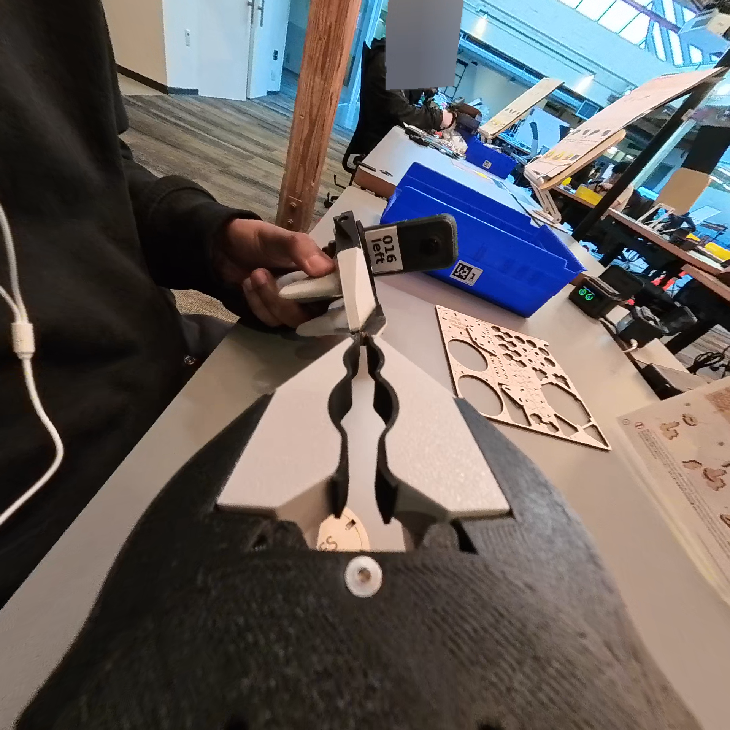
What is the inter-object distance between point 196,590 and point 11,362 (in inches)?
7.21

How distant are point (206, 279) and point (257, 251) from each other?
6.4 cm

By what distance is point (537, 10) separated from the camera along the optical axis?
14.963ft

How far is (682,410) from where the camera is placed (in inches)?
12.35

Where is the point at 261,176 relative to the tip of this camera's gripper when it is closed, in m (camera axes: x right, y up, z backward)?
(-0.829, 1.498, -2.307)

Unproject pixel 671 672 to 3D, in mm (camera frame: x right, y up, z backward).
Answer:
(192, -192, -191)

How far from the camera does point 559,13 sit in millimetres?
4532

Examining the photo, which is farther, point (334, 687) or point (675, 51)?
point (675, 51)

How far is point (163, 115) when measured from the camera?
8.599 ft

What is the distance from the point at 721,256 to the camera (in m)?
3.797

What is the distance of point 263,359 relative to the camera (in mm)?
251

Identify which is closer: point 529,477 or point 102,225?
point 529,477

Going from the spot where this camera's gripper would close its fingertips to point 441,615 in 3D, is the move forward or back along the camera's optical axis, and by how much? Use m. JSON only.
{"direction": "back", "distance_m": 0.107}

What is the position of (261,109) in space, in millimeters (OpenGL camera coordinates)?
(-1361, 3365, -4037)

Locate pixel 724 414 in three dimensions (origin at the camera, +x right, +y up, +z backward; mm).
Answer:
(339, -47, -289)

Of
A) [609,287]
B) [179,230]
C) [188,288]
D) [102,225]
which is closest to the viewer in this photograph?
[102,225]

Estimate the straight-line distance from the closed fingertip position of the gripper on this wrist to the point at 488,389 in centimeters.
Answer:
22.6

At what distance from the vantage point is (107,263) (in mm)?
211

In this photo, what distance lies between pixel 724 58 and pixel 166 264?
1.807 metres

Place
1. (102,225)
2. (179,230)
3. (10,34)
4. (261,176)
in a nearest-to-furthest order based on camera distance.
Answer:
(10,34), (102,225), (179,230), (261,176)

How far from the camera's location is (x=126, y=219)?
0.760 feet

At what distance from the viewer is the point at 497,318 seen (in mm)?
462

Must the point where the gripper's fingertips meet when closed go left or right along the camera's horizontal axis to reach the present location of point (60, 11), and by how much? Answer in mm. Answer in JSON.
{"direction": "left", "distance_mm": 168}

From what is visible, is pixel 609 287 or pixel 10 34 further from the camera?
pixel 609 287

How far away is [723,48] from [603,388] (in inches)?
265.56

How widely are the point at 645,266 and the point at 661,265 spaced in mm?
2616

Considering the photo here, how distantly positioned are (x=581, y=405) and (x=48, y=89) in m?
0.526
